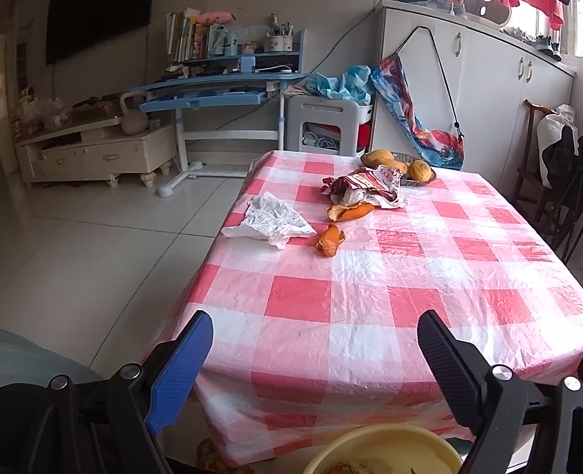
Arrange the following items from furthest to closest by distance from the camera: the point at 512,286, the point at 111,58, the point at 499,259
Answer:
the point at 111,58
the point at 499,259
the point at 512,286

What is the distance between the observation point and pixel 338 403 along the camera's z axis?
0.667 ft

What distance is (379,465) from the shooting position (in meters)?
0.335

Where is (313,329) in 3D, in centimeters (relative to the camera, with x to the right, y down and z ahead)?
(1.7, 7.4, 22.0)

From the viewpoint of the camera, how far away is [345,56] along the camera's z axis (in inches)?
49.25

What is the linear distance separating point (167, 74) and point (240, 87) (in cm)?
52.5

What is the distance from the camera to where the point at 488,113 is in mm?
1068

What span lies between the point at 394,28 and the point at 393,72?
0.222 meters

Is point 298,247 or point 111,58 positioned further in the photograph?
point 111,58

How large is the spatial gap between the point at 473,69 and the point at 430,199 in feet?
3.619

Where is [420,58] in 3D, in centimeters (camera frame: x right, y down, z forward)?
(56.8, -81.9, 99.9)

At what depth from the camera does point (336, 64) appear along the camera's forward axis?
1282 mm

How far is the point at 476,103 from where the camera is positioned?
1.057 meters

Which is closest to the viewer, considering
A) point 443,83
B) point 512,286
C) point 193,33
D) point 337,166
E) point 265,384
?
point 265,384

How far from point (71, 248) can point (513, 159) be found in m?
2.256

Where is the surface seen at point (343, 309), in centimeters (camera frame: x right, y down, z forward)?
(4.5, 6.4, 24.0)

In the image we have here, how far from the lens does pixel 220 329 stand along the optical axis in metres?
0.216

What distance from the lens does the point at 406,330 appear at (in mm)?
217

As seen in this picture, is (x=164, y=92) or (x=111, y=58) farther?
(x=111, y=58)

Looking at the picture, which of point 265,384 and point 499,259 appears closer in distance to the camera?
point 265,384

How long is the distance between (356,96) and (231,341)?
4.019ft

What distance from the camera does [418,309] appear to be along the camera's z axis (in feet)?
0.779

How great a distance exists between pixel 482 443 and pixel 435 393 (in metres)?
0.175
